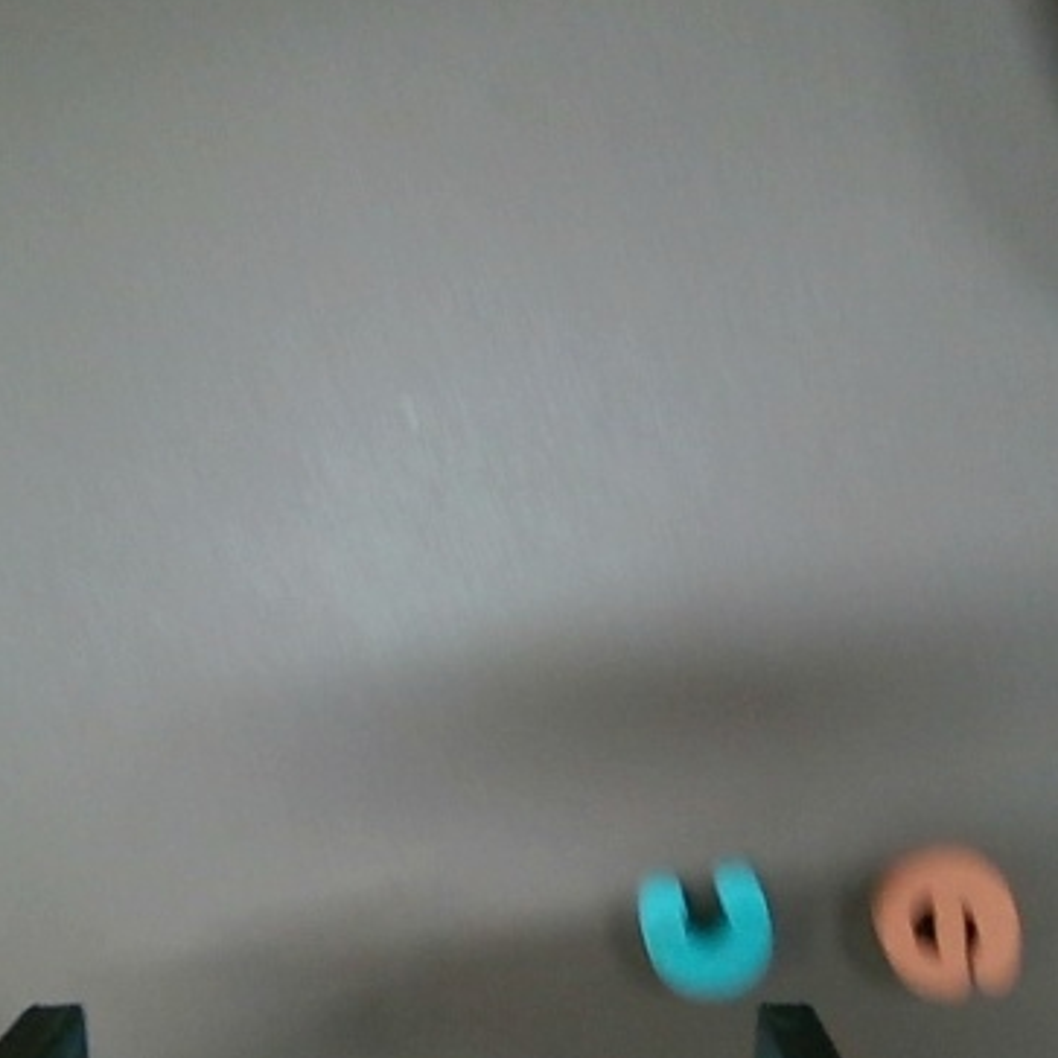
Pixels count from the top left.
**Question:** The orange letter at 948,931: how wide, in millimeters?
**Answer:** 25 millimeters

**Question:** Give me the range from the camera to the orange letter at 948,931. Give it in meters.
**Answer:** 0.21 meters

